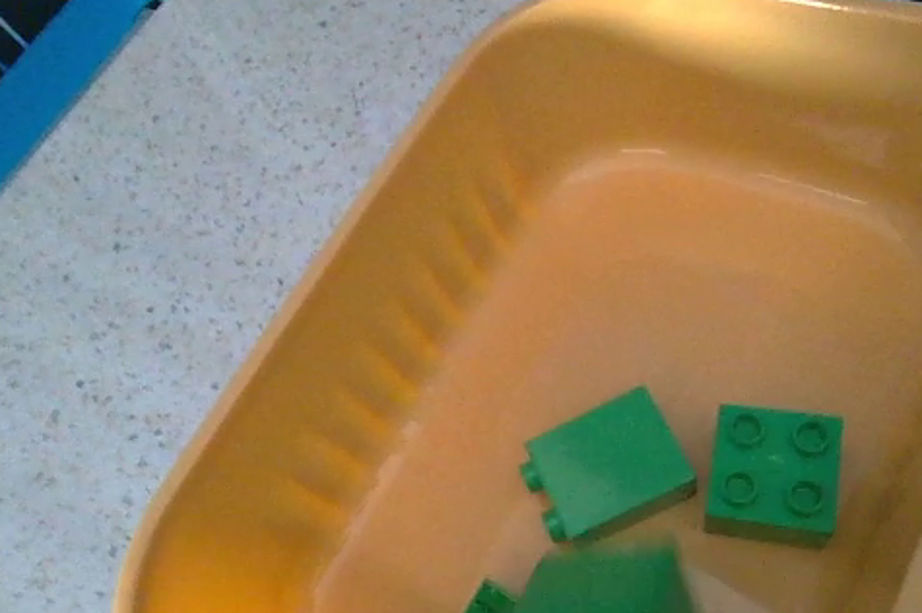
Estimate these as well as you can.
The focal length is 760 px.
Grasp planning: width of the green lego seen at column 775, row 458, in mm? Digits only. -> 31
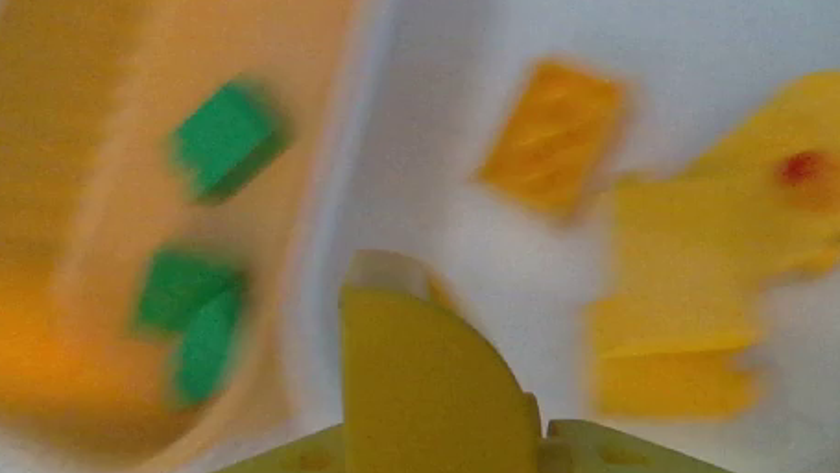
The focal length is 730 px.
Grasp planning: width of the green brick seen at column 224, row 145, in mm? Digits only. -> 41
